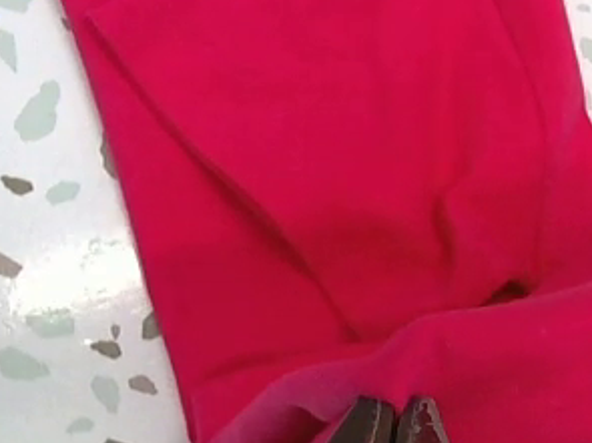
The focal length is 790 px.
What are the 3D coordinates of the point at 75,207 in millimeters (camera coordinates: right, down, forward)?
(-77, -4, 299)

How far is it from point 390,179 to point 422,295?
49 mm

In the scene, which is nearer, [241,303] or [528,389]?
[528,389]

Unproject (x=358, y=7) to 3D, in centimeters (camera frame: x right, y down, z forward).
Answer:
(2.7, -8.9, 33.3)

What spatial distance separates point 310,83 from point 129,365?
12.8 cm

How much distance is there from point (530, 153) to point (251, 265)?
0.440 feet

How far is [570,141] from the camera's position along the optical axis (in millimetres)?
352

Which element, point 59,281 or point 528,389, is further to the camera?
point 59,281

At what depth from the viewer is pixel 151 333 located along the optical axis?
296 millimetres

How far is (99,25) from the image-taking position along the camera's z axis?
30.3 cm

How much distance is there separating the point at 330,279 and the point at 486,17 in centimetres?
14.4

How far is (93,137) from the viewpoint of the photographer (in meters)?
0.306

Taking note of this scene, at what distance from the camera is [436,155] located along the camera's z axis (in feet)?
1.062

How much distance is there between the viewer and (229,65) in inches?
12.33

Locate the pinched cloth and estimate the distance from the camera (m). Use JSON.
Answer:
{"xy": [386, 215], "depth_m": 0.311}

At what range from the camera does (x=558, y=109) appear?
0.349 m

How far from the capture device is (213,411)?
0.935 ft
